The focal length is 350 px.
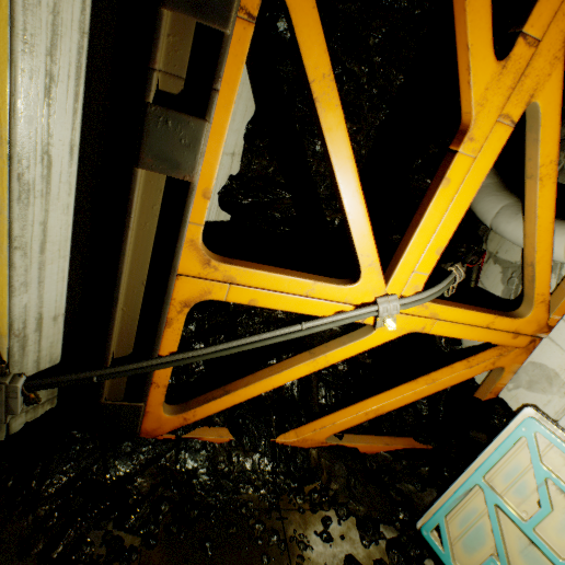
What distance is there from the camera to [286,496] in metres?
4.39

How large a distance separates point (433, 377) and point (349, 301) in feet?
6.48

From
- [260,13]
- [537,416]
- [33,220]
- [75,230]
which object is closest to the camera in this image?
[33,220]

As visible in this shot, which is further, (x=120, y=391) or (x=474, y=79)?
(x=120, y=391)

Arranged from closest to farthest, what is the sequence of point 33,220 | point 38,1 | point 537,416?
1. point 38,1
2. point 33,220
3. point 537,416

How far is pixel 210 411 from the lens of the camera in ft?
13.6

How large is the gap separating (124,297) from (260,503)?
112 inches

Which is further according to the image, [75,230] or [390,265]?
[390,265]

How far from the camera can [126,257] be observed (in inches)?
113

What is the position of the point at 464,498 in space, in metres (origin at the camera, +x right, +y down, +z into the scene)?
(2.00, 2.38, 4.20)

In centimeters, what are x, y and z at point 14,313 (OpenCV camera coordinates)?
(-233, 27, 293)

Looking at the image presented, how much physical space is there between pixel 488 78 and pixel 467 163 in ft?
2.23

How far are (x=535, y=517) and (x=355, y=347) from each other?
89.0 inches

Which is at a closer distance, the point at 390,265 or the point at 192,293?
the point at 192,293

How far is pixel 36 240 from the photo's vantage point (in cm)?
275

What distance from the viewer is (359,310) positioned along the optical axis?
370 centimetres

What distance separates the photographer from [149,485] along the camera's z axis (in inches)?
153

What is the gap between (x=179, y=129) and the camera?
2.43 meters

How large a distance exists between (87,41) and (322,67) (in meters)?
1.69

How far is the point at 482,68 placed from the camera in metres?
2.76

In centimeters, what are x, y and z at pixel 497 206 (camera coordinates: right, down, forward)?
(267, -97, 449)

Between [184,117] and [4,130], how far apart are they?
121 cm

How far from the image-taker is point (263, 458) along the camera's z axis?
454cm
